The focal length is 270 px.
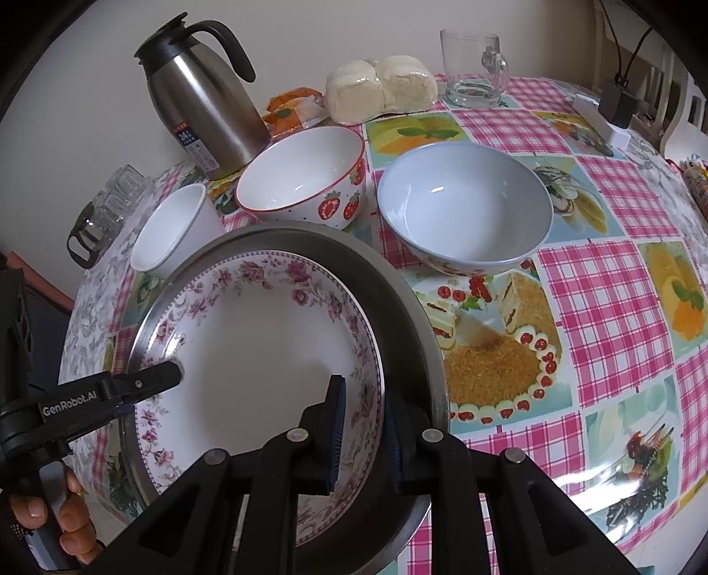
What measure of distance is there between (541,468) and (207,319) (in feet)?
0.82

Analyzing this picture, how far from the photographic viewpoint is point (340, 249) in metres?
0.14

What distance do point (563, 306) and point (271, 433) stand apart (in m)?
0.21

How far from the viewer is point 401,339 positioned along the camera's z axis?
0.12m

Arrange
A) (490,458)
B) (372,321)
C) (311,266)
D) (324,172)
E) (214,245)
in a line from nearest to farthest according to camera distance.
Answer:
(490,458) < (372,321) < (311,266) < (214,245) < (324,172)

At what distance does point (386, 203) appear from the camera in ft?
0.53

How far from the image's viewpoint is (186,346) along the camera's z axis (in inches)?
6.84

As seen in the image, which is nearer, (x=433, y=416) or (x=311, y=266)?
(x=433, y=416)

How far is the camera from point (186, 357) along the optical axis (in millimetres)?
172

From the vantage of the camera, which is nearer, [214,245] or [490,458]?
[490,458]

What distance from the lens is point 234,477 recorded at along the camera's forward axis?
6.2 cm

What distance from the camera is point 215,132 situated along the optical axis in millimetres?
273

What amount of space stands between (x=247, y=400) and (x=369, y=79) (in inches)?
14.12

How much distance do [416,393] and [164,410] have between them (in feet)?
0.58

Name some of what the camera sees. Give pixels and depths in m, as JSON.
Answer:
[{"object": "steel basin", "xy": [411, 319], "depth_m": 0.118}, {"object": "blue bowl", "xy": [465, 212], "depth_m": 0.186}]

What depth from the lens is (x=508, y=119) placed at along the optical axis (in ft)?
0.81

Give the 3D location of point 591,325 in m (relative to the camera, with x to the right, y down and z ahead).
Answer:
(0.169, 0.010, 0.144)

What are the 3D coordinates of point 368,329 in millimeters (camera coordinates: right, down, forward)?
(4, 8, 123)
